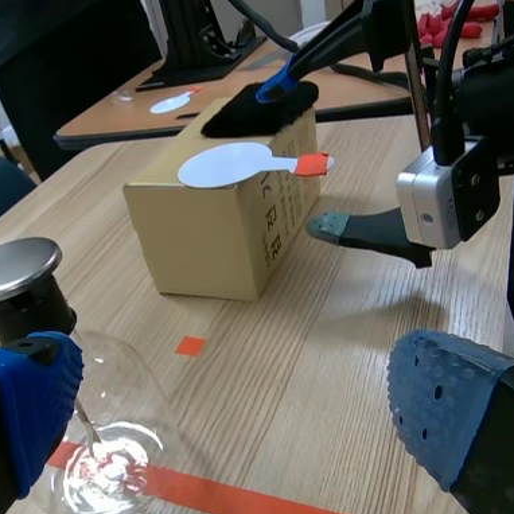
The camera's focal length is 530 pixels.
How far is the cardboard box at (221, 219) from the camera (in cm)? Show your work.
True size ≈ 12.9 cm
Endpoints: (153, 162), (276, 266)
Size in the image = √((276 − 153)² + (266 − 162)²) = 161 px
Depth = focal length × true size ÷ size in the image = 530 × 12.9 ÷ 161 = 42.5 cm
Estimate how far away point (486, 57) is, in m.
0.282
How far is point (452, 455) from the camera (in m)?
0.101
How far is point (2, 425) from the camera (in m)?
0.099
